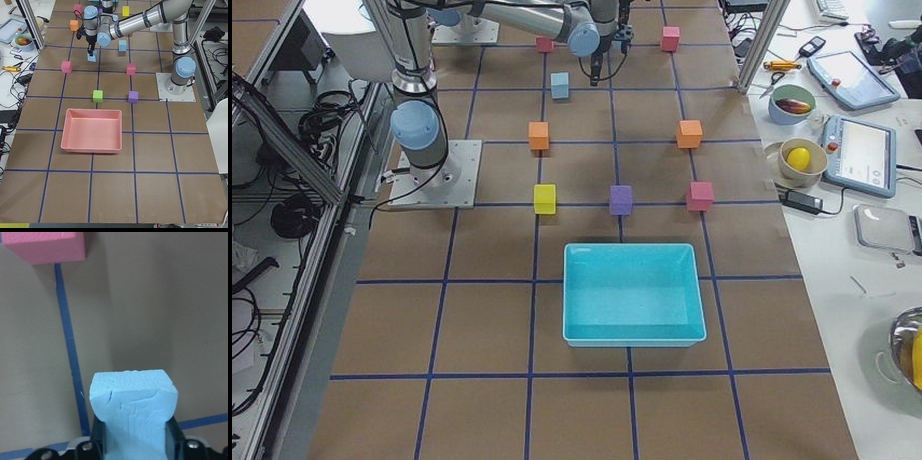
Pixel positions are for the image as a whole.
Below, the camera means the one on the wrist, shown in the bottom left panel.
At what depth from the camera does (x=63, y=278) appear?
9.59 inches

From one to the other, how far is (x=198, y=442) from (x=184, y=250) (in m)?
0.204

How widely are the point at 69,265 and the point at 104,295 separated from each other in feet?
0.164

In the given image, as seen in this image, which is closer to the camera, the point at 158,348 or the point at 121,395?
the point at 121,395

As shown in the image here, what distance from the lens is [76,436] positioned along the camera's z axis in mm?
258

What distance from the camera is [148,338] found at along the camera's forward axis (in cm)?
24.9

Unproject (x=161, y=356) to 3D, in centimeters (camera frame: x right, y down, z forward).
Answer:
(5.4, 1.2, 25.1)

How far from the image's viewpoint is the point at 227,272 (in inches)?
9.54

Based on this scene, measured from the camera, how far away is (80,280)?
244 millimetres

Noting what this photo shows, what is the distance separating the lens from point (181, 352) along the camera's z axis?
0.250 meters

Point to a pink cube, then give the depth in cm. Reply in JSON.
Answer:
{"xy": [43, 246], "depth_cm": 20.0}

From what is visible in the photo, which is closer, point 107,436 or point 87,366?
point 107,436

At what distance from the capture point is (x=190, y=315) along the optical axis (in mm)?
247

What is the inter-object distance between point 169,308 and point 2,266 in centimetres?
19.0

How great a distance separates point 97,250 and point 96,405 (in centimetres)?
17.6

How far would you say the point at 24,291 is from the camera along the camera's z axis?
24.5 centimetres

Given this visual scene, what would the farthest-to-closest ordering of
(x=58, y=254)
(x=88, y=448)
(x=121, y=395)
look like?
(x=58, y=254) → (x=121, y=395) → (x=88, y=448)

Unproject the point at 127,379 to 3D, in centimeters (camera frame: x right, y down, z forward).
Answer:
(1.0, 2.3, 15.4)
